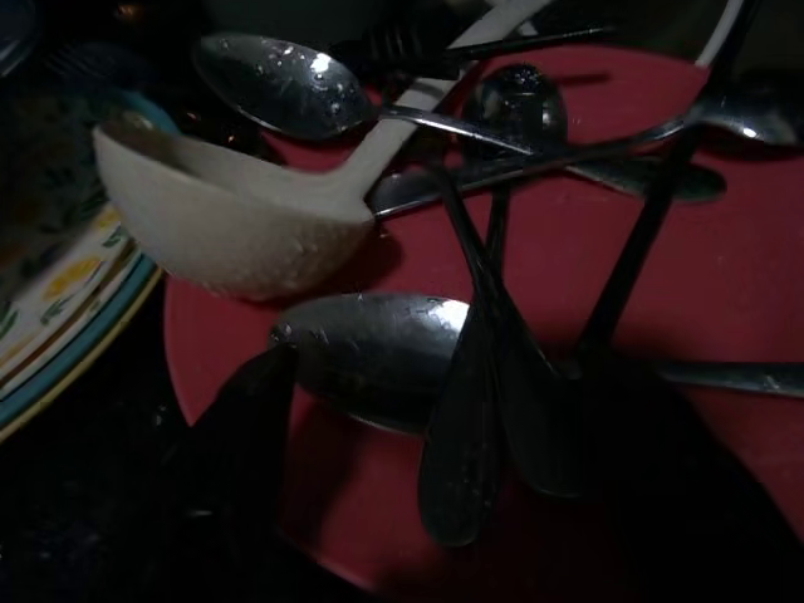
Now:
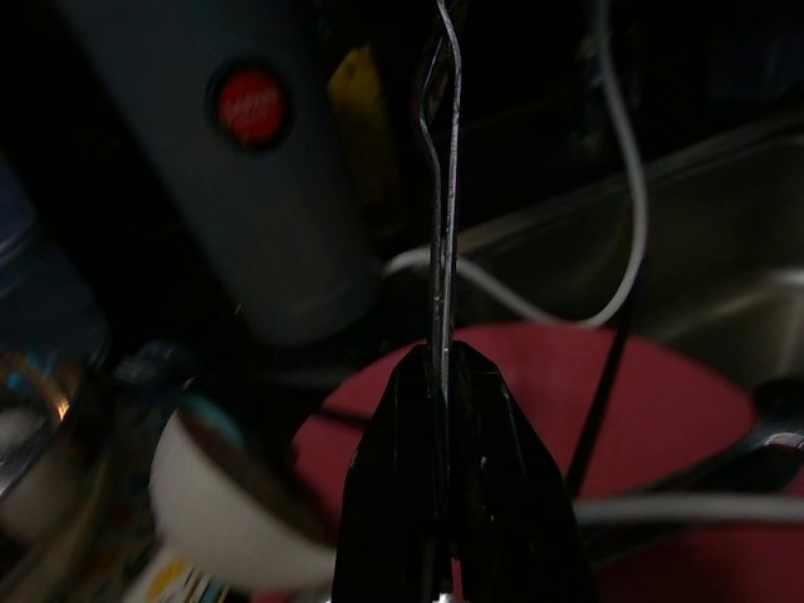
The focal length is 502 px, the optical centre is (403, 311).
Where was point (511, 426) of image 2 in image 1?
on the gripper
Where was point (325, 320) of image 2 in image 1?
[321, 21]
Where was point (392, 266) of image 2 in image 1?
out of view
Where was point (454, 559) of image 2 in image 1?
on the gripper
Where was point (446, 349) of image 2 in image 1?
on the gripper
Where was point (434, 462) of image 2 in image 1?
on the gripper
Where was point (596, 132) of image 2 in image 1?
out of view
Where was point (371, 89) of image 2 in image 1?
out of view
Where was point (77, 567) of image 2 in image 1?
out of view
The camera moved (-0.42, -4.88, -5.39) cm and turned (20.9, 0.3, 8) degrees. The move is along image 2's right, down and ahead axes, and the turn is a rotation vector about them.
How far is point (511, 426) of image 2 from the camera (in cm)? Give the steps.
Same point in image 1: it moves with the camera, so can't triangulate
Depth ≈ 7.7 cm
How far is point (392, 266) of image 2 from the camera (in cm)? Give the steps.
Same point in image 1: out of view, so can't triangulate
Depth ≈ 41.1 cm
